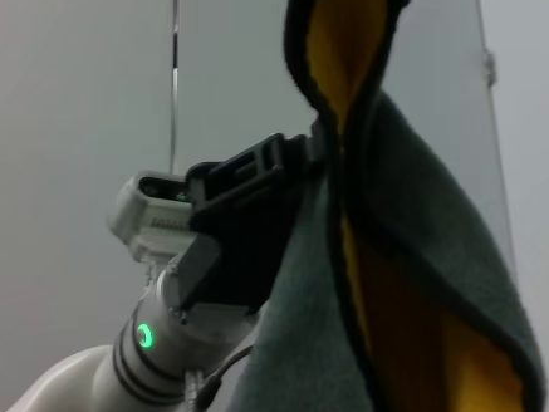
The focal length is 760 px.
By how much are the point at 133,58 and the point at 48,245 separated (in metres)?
0.235

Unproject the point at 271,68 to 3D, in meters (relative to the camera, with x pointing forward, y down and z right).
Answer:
(0.902, -0.164, -0.003)

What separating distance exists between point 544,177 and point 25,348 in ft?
1.854

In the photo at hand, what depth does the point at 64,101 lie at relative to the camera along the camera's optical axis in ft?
2.736

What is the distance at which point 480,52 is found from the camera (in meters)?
0.975

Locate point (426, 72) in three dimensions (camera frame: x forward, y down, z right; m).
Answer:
(0.943, -0.168, 0.191)

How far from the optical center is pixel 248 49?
904mm

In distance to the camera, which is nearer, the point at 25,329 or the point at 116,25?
the point at 25,329

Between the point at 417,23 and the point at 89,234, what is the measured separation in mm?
489

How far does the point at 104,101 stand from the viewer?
844 millimetres

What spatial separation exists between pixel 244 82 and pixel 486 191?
0.317m

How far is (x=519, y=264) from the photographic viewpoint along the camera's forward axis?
86.9 centimetres

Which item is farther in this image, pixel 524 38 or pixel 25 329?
pixel 524 38

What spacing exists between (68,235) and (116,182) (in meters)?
0.074

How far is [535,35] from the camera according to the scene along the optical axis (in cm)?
87.0

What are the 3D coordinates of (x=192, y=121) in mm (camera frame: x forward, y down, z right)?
(858, -96, -92)

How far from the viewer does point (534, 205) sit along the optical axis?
84.6 cm

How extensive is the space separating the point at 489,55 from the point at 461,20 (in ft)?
0.201

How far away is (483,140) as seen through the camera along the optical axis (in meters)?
0.928

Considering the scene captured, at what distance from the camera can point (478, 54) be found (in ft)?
3.188
